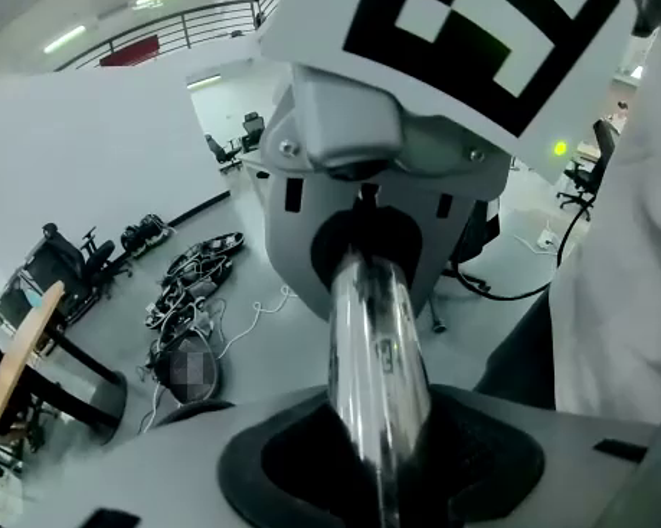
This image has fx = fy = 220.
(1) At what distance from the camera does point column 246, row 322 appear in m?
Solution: 1.37
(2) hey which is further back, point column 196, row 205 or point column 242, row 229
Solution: point column 196, row 205
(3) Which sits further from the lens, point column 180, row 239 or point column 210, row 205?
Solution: point column 210, row 205
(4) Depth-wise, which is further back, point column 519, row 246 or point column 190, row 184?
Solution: point column 190, row 184
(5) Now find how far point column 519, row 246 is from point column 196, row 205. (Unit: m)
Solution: 4.25
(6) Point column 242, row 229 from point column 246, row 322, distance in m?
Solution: 1.37
